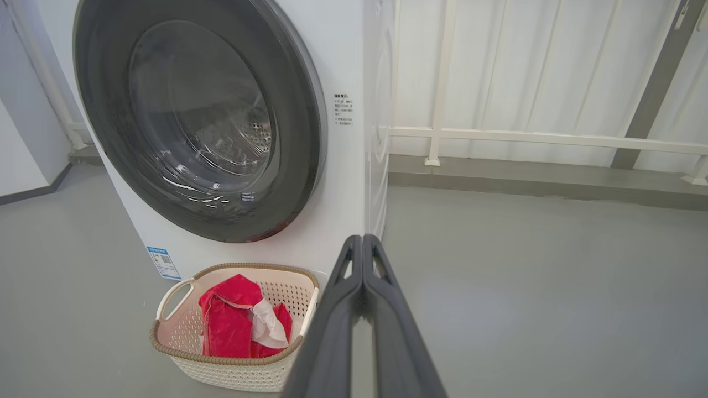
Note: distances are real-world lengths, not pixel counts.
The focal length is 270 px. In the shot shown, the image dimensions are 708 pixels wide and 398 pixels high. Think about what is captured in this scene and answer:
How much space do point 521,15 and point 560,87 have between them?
1.068 feet

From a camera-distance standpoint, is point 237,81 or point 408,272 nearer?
point 237,81

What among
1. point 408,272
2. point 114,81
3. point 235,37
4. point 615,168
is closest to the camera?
point 235,37

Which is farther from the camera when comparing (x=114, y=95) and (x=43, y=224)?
(x=43, y=224)

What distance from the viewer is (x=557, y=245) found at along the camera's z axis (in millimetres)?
835

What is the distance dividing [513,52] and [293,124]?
1.07 m

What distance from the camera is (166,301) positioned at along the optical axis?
0.50 m

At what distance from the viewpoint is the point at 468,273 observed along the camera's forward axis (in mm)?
745

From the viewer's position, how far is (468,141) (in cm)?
129.3

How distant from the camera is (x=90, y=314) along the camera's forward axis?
0.66m

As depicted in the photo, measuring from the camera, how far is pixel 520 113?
1.14m

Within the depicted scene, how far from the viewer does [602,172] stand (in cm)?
116.4

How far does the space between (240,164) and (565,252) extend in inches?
36.58

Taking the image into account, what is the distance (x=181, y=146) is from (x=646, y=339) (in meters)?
1.07

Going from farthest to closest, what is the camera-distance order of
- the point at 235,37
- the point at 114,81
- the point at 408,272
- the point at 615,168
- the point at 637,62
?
the point at 615,168 → the point at 637,62 → the point at 408,272 → the point at 114,81 → the point at 235,37

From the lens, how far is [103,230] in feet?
3.22

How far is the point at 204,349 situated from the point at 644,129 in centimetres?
168.6

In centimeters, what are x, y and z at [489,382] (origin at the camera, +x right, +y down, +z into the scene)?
(25.4, 34.0, 49.3)

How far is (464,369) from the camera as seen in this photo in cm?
51.6

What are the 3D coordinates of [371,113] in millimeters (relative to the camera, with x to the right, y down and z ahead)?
(32, -140, 445)

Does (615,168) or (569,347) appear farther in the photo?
(615,168)

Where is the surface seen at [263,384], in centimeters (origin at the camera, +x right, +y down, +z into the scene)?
(-14.2, 30.0, 43.3)

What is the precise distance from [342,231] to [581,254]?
0.76m
